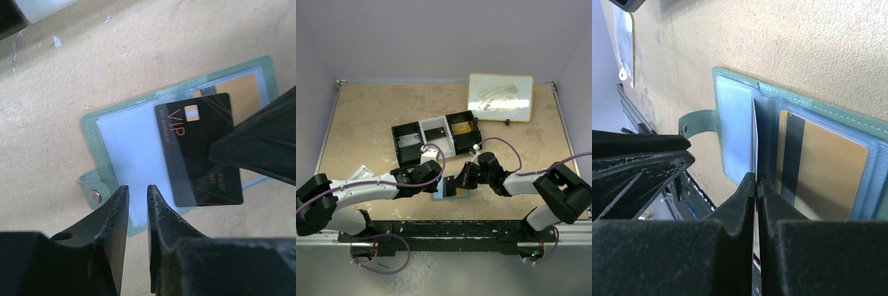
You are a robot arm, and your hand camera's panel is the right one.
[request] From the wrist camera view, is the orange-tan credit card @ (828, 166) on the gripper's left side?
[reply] no
